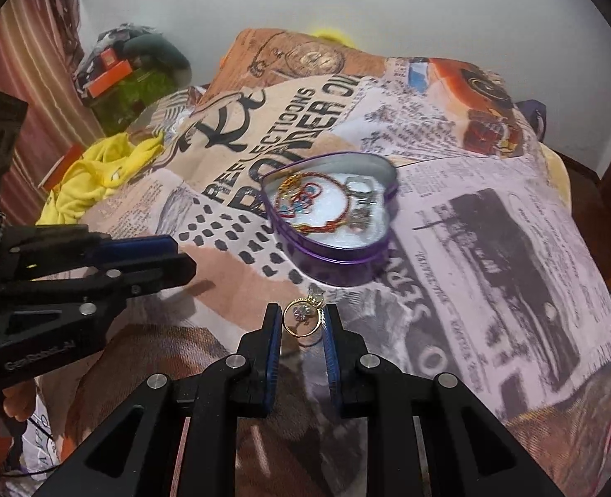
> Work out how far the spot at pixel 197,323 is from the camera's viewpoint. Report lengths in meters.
approx. 0.133 meters
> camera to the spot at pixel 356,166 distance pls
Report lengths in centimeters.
approx. 18.8 centimeters
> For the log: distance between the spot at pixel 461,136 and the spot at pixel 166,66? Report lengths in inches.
approx. 67.9 inches
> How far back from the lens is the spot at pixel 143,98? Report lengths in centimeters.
approx. 109.6 centimeters
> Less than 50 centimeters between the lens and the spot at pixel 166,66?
no
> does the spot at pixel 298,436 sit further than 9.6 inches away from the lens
no
